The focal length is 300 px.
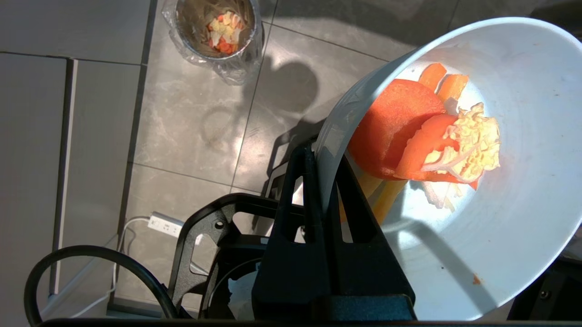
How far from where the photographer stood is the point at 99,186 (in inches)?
32.85

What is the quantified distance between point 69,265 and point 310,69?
3.069 feet

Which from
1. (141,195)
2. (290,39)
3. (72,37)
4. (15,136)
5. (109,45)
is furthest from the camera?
(141,195)

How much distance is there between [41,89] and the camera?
1.718 feet

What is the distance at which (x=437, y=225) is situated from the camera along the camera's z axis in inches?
8.87

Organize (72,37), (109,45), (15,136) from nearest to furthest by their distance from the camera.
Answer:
(15,136), (72,37), (109,45)

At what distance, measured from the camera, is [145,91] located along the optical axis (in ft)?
3.339

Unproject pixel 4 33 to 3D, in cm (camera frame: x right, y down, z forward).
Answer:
(-42.2, -19.7, 43.0)

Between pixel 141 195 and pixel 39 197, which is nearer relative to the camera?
pixel 39 197

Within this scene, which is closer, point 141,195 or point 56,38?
point 56,38

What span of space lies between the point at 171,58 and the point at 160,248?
0.748 m

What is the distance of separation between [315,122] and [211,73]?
406 millimetres

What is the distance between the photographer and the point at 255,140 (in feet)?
3.621

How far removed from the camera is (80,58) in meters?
0.609

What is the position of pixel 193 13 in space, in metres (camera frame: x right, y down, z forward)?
(-0.256, -0.400, 0.761)

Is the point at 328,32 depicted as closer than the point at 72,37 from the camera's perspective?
No

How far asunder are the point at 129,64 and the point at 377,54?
0.799 meters

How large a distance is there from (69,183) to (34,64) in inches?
11.73

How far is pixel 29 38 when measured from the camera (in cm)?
47.3

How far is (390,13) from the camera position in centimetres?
100.5

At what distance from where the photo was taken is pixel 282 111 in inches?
42.47

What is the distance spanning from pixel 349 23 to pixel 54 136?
905 mm

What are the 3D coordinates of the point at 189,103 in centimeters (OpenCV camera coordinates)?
(-36.4, -22.7, 104.3)
